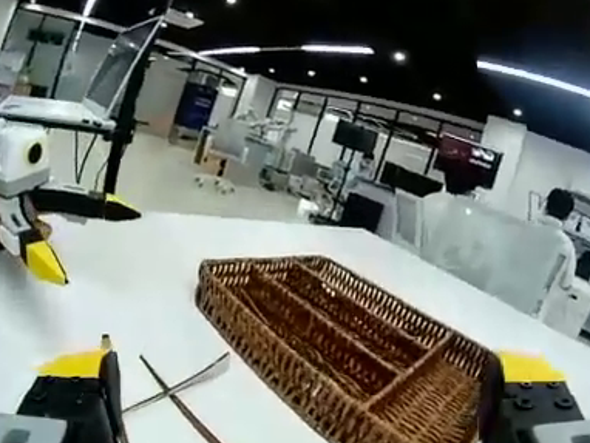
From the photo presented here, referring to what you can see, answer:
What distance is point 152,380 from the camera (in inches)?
9.23

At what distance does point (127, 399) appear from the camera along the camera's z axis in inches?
7.86

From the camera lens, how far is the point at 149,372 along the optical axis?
0.246m

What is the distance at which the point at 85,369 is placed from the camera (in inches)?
3.19

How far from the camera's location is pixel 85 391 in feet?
0.234

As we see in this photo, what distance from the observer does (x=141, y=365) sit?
10.07 inches

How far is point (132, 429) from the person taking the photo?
0.544 ft
